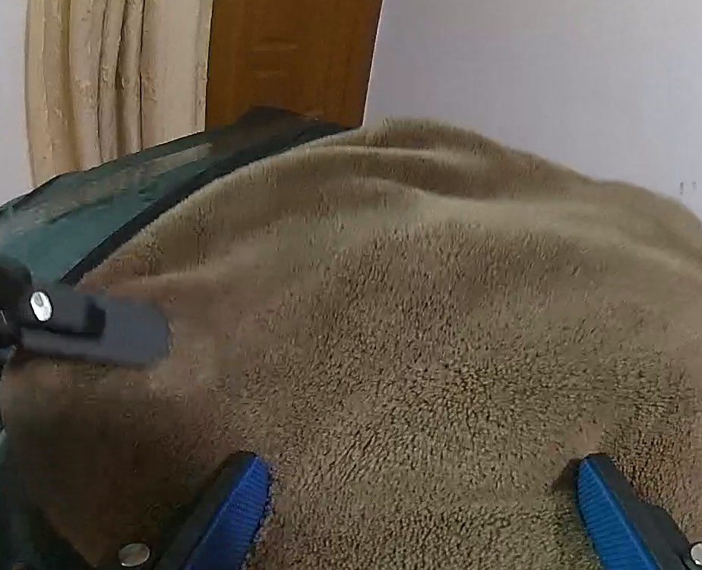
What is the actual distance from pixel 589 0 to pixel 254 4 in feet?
3.015

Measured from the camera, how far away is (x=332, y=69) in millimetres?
1357

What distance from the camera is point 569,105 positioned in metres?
1.229

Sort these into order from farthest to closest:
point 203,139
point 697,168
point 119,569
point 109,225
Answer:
point 697,168 → point 203,139 → point 109,225 → point 119,569

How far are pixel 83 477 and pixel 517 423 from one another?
0.126 m

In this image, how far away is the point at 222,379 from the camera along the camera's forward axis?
13.6cm

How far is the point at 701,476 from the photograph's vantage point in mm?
92

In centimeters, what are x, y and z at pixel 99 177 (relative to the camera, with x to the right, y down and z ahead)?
(-23.5, -10.2, 38.2)

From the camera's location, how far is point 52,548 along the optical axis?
0.116 meters

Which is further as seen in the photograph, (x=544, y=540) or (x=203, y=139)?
(x=203, y=139)

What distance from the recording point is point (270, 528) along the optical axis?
101mm

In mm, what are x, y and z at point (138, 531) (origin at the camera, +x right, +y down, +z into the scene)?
(-58, 62, 101)

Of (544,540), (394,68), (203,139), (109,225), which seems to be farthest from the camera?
(394,68)

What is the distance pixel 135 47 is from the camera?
69.1cm

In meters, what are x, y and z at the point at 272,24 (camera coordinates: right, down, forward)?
(-0.227, -0.685, 1.090)

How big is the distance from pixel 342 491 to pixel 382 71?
1.588 metres

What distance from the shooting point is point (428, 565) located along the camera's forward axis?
8.9 centimetres

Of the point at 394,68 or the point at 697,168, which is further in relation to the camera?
the point at 394,68

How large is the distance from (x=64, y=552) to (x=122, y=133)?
80.7cm

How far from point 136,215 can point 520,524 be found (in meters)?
0.308

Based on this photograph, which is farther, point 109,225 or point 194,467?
point 109,225

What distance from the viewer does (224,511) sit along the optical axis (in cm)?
8.5

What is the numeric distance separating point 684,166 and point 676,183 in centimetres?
6.1
